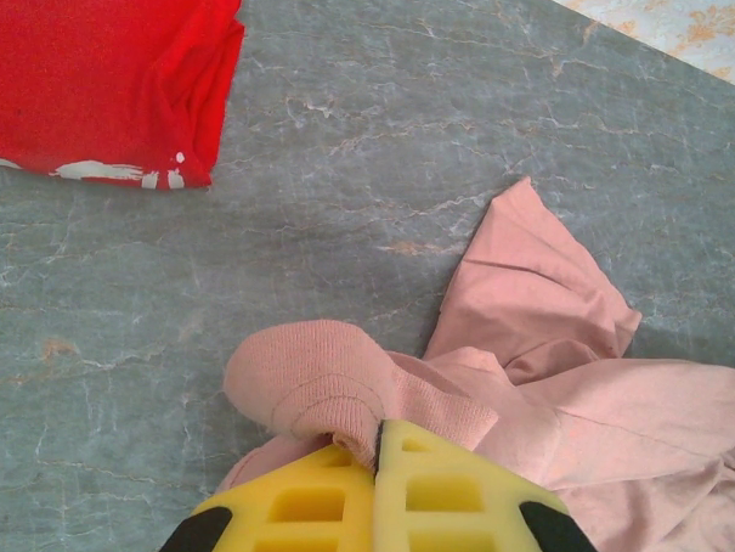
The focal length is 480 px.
Prompt: Depth estimate for the bright red folded garment @ (x=109, y=65), please. (Unit: mm)
Response: Approximately 286 millimetres

Prompt: Can you tell me which is farther away, pixel (x=627, y=455) or pixel (x=309, y=501)?
Response: Pixel (x=627, y=455)

Prompt: The bright red folded garment @ (x=109, y=65) from pixel (x=309, y=501), distance, in mm?
Response: Approximately 306 millimetres

